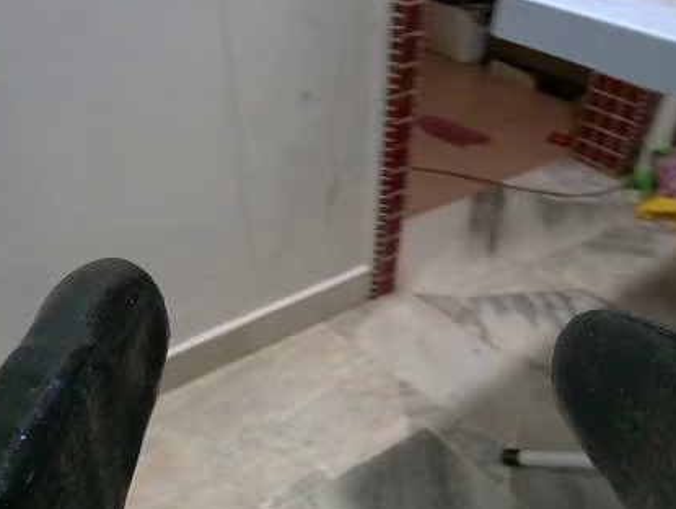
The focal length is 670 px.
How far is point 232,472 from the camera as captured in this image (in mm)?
1014

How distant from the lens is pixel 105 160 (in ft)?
2.931

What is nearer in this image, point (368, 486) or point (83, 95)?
point (83, 95)

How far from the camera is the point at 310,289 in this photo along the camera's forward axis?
1253mm

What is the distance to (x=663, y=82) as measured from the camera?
0.547 metres

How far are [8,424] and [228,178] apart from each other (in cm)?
98.6

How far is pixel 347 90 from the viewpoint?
1101 millimetres

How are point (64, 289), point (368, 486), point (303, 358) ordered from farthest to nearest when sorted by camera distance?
1. point (303, 358)
2. point (368, 486)
3. point (64, 289)

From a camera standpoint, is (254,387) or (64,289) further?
(254,387)

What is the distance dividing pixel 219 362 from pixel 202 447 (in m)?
0.172

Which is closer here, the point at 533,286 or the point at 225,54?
the point at 225,54

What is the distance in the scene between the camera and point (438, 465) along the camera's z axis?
104.2 cm

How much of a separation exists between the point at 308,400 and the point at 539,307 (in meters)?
0.542

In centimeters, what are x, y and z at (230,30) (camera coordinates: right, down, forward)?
(-14.9, -31.0, 92.8)

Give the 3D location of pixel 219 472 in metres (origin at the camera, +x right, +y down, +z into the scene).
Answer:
(-0.184, 0.337, 1.010)

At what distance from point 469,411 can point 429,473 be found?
0.154 m

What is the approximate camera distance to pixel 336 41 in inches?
41.12

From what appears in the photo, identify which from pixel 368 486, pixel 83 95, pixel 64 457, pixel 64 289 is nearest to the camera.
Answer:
pixel 64 457

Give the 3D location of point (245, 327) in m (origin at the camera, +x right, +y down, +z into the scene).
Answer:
(-0.166, 0.129, 1.177)

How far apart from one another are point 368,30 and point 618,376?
3.465 feet

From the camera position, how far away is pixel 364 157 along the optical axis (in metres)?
1.193

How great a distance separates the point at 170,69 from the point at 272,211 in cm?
30.2

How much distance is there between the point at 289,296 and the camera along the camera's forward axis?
122.5 centimetres
